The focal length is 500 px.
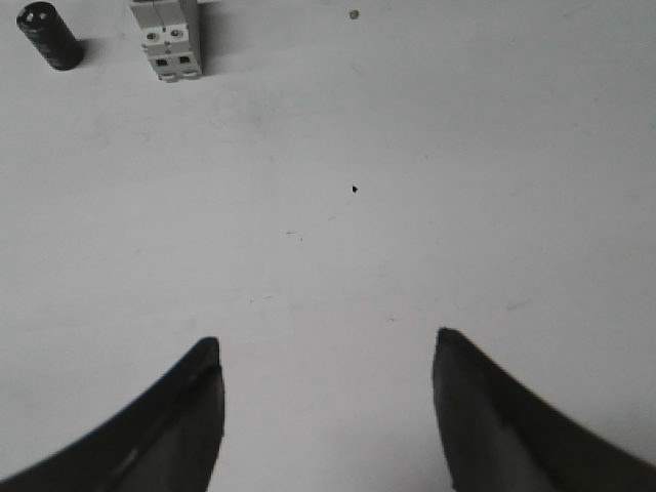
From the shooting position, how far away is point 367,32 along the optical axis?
42.5 centimetres

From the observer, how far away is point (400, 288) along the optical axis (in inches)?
13.50

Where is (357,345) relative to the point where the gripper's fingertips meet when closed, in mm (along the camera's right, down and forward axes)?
(18, 41, 213)

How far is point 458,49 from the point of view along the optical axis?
1.365ft

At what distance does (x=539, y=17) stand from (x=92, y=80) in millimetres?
373

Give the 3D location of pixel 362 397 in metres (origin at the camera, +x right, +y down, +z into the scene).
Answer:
(0.024, 0.102, 0.318)

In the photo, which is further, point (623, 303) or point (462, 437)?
point (623, 303)

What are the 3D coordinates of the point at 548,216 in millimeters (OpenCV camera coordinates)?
(158, -12, 359)

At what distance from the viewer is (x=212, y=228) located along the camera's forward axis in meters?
0.364

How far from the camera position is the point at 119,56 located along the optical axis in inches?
16.64

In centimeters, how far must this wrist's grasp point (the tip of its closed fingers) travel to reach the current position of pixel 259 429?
21.9

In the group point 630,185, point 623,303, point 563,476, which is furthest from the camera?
point 630,185

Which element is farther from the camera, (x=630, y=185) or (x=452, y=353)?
(x=630, y=185)

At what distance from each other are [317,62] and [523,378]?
0.930 feet

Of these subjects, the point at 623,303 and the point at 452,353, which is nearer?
the point at 452,353

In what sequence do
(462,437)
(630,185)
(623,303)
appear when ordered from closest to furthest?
(462,437)
(623,303)
(630,185)

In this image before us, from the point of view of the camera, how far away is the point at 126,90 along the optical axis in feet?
1.345

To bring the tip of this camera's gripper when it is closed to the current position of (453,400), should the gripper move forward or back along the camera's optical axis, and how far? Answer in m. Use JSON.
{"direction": "back", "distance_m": 0.017}

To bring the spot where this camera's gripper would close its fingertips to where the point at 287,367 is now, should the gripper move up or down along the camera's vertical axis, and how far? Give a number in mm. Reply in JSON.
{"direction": "down", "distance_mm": 54}

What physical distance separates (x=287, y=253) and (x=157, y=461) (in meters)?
0.283

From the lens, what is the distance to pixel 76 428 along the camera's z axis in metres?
0.316

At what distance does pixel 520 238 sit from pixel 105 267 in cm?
29.1

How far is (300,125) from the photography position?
1.292 feet

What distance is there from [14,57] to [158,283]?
9.58 inches

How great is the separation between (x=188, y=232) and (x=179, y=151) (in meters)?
0.068

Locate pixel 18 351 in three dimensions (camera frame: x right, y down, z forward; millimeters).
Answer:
(-201, 77, 335)

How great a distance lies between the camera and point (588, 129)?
0.385 metres
